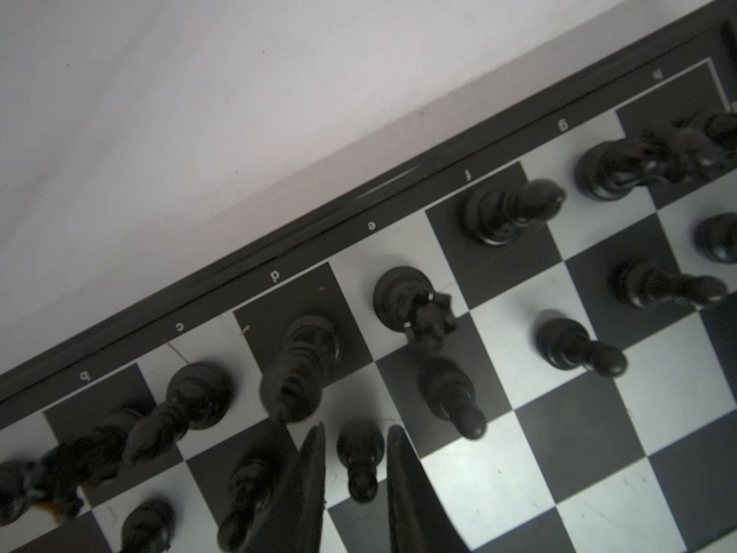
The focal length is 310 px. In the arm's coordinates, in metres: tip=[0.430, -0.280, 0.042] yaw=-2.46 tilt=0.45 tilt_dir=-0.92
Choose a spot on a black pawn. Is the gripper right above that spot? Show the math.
Black pawn: pixel (360, 455)
Where the gripper would land: (354, 448)
Offset right in the picture ≈ 0.002 m
Offset up in the picture ≈ -0.003 m
Picture right, in the arm's axes = (cos(yaw), sin(yaw)) = (cos(-2.46), sin(-2.46)) = (-0.777, -0.630)
Picture up, in the arm's axes = (-sin(yaw), cos(yaw)) = (0.630, -0.777)
Move = offset right × picture right + offset up × picture up = 0.002 × (-0.777, -0.630) + (-0.003) × (0.630, -0.777) = (-0.003, 0.001) m
New position = tip + move = (0.430, -0.280) + (-0.003, 0.001) = (0.427, -0.279) m
Length of the move = √((-0.003)² + 0.001²) = 0.003 m
Lined up (within 0.02 m)? 0.003 < 0.02, so yes
